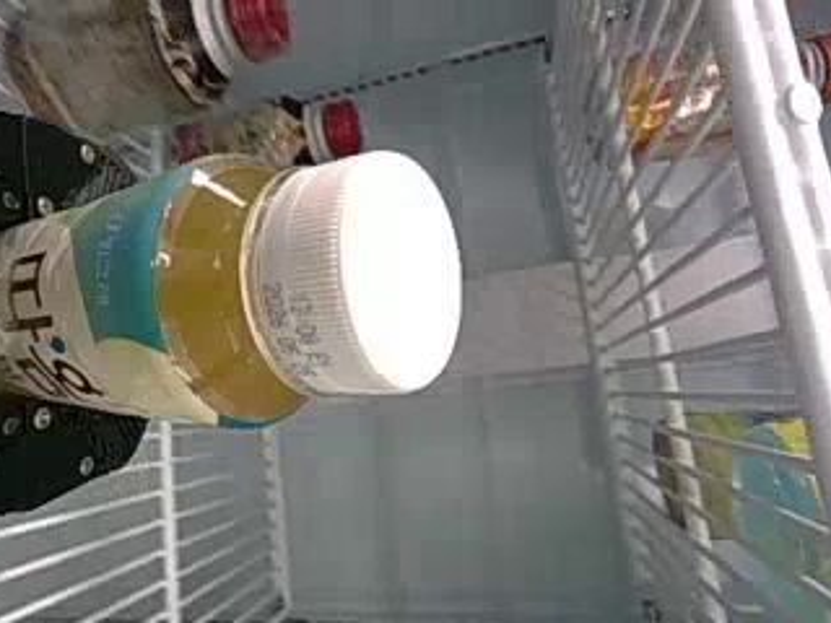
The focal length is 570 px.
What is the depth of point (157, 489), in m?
0.336
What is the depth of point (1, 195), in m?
0.124
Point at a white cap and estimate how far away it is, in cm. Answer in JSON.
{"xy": [351, 268], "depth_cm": 8.2}
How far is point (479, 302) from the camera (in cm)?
47.5
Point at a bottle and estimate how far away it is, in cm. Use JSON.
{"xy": [219, 297], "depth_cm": 9.3}
